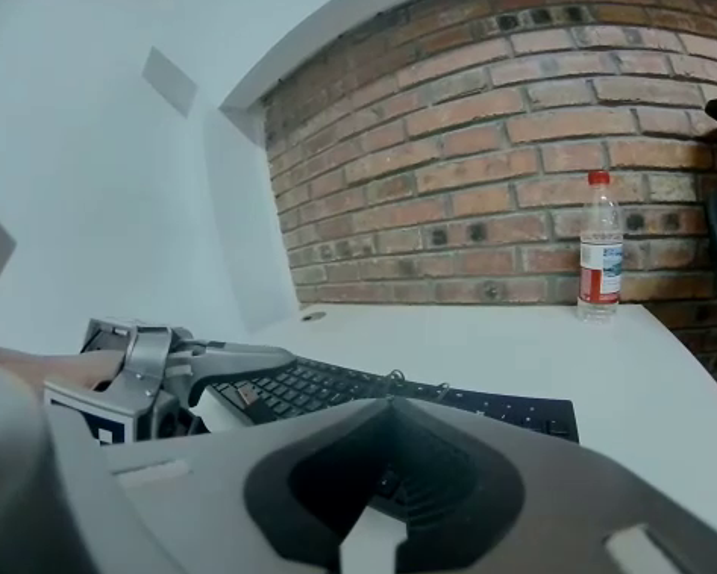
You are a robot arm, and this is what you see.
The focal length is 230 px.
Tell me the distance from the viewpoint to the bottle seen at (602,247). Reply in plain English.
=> I'd estimate 0.215 m.
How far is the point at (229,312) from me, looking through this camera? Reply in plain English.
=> The point at (229,312) sits about 0.677 m away.
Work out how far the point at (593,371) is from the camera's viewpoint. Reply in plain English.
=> It's roughly 0.174 m from the lens.
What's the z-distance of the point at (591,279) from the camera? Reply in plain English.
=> 0.237 m.
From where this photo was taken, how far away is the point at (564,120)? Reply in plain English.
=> 0.251 m, roughly.
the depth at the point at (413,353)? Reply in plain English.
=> About 0.340 m from the camera.
